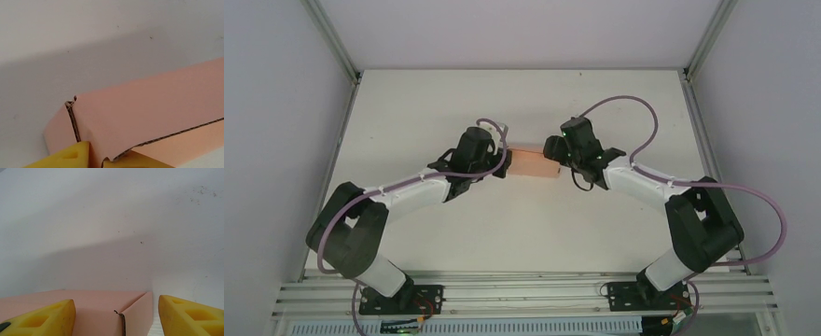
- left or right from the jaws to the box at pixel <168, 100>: right
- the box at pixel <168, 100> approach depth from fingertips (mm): 22
